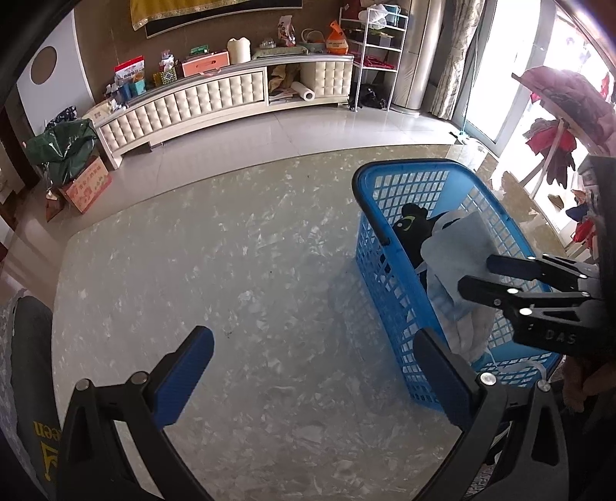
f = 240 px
Query: Quick one: the point at (402, 260) or the point at (436, 74), which is farther out from the camera?
Result: The point at (436, 74) is further.
Query: Which of the point at (278, 63) and the point at (273, 395) is at the front, depth-wise?
Result: The closer one is the point at (273, 395).
Query: Is the point at (228, 123) at a shallower depth than the point at (237, 412)?
Result: no
Query: How far does the point at (306, 299) lie from the point of view of this shot (centimeters)? No need to be exact.
Result: 28 centimeters.
Query: The point at (278, 63) from the point at (436, 74), distance (centimeters)? No need to be exact.
Result: Around 127 centimeters.
